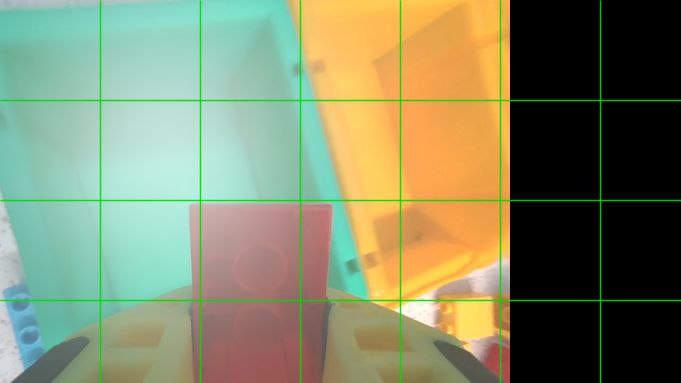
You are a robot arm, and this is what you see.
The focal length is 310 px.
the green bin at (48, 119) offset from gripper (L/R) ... Left 9.2 centimetres.
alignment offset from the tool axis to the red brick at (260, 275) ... Right 0.0 centimetres; up 2.4 centimetres.
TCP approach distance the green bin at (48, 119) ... 6.4 centimetres.
